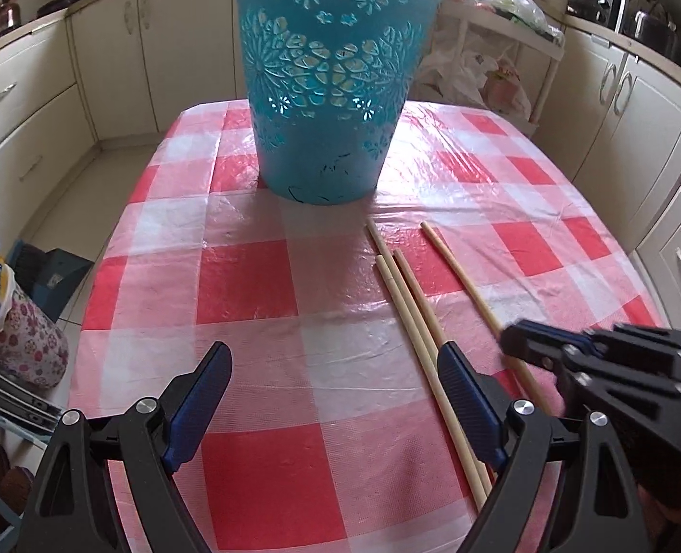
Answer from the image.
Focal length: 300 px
Need the farther of the spot at (248, 351) and the spot at (301, 454) from the camera. Tell me briefly.
the spot at (248, 351)
depth from camera for the spot at (421, 420)
[cm] Tell me briefly.
It's roughly 12.6 cm from the lens.
please estimate depth for the spot at (451, 71)
[cm] Tell me briefly.
58.5 cm, roughly.
Give me the depth of the spot at (304, 40). [cm] Tell me briefly.
Maybe 11.3 cm.
how far between the spot at (421, 420) and the spot at (304, 40)
[cm] Tell me briefly.
My estimate is 19.5 cm.
